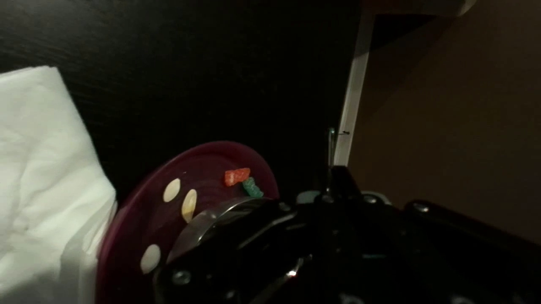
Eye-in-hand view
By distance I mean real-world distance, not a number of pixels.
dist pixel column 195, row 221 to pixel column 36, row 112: 4.6 inches.
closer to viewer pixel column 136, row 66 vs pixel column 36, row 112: Pixel column 36, row 112.
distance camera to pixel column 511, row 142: 56.8 inches.
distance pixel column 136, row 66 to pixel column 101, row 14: 1.3 inches.
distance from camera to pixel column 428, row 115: 65.9 inches.
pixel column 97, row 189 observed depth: 7.3 inches.
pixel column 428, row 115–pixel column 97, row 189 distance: 70.0 inches.
